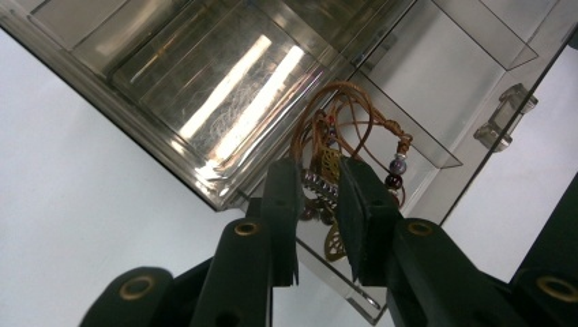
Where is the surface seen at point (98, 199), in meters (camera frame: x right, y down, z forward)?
(-0.123, 0.024, 0.191)

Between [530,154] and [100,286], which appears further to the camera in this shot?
[530,154]

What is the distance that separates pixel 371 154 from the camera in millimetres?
217

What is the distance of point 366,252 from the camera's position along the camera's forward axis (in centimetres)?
7.7

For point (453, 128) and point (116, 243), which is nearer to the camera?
point (116, 243)

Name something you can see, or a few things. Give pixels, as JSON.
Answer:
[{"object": "beaded necklace", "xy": [355, 128]}]

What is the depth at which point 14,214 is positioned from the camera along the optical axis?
184 mm

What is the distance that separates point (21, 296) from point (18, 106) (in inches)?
4.72

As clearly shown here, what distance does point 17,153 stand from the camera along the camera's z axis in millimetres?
189

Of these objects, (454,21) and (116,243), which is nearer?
(116,243)

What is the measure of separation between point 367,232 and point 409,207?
158 millimetres

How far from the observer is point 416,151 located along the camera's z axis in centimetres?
22.3

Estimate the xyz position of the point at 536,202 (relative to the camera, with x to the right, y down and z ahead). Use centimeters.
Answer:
(19.4, 3.1, 22.9)

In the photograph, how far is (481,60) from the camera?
0.24 m

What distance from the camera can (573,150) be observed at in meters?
0.24

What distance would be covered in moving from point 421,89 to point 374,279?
0.633ft

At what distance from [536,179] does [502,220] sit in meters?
0.04

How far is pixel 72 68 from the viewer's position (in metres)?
0.10
